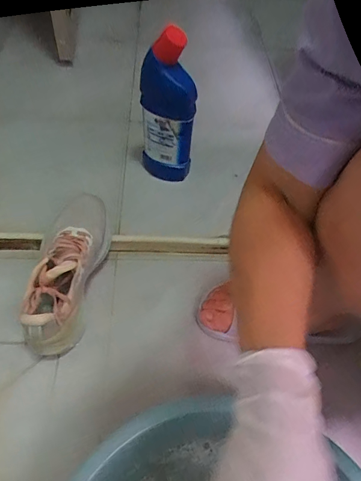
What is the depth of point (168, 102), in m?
0.67
